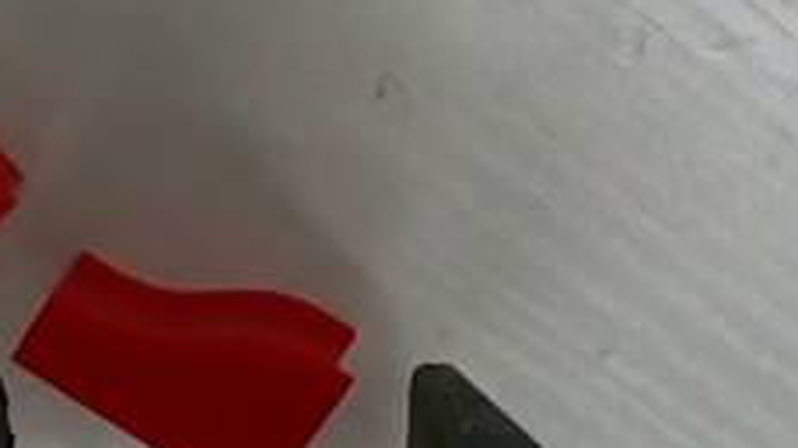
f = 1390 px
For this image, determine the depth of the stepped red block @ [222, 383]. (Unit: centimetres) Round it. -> 15 centimetres
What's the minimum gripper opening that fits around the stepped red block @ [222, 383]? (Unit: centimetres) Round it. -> 2 centimetres
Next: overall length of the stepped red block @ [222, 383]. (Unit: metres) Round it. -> 0.03 metres
